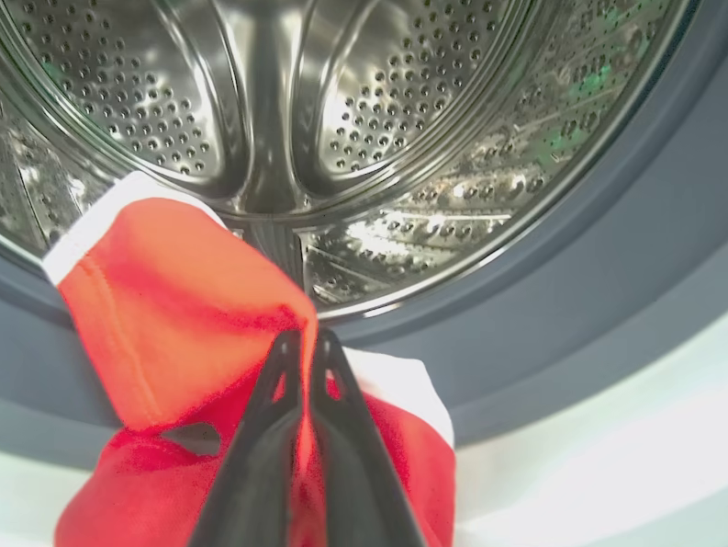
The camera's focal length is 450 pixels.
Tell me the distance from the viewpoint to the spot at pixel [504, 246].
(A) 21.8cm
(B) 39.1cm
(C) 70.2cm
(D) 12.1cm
(A)
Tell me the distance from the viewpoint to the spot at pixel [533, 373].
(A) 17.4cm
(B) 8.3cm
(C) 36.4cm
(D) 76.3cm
(A)
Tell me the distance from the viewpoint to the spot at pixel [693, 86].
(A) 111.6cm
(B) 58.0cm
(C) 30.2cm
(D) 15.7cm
(D)
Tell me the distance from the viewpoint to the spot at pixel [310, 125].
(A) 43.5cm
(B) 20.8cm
(A)
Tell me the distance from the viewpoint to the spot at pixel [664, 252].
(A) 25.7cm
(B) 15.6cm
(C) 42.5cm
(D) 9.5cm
(B)
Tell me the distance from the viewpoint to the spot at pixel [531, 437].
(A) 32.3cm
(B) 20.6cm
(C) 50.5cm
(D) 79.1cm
(B)
